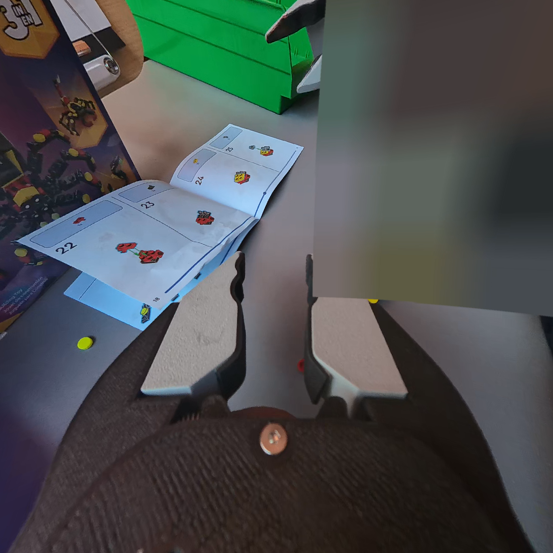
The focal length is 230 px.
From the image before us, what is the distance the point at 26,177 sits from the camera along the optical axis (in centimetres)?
13.9

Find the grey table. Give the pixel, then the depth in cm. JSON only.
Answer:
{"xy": [278, 209], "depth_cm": 23.4}

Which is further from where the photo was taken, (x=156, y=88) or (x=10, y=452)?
(x=156, y=88)

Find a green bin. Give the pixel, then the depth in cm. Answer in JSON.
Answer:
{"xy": [221, 51], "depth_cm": 29.3}

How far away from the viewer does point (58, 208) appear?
0.530 ft

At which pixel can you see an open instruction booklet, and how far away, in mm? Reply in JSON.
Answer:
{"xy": [167, 221], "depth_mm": 179}

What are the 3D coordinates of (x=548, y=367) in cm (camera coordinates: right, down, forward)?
(20.5, 6.8, 17.5)

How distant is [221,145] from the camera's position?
10.70 inches

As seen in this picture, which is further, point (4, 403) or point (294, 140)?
point (294, 140)

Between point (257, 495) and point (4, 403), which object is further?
point (4, 403)

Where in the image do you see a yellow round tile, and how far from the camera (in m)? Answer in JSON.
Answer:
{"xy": [85, 343], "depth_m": 0.157}

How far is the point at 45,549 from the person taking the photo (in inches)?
1.47

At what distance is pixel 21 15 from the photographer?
0.376 ft

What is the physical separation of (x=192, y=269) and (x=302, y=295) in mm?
88

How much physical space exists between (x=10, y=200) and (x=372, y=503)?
0.215 m

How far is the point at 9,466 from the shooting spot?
0.126 meters

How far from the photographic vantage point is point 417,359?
7.1 centimetres

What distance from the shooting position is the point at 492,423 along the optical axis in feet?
0.506

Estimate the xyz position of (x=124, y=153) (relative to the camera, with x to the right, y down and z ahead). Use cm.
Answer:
(-12.7, -10.2, 19.4)

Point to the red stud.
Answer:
(300, 364)

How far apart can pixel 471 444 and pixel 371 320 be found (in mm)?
40
